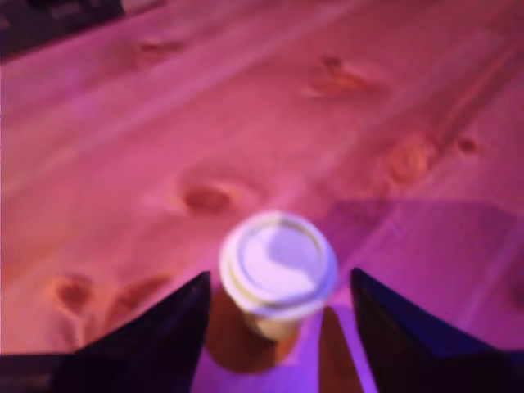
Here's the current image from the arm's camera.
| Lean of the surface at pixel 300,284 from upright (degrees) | 89° |
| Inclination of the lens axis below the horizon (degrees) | 51° |
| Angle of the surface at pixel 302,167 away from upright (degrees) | 90° |
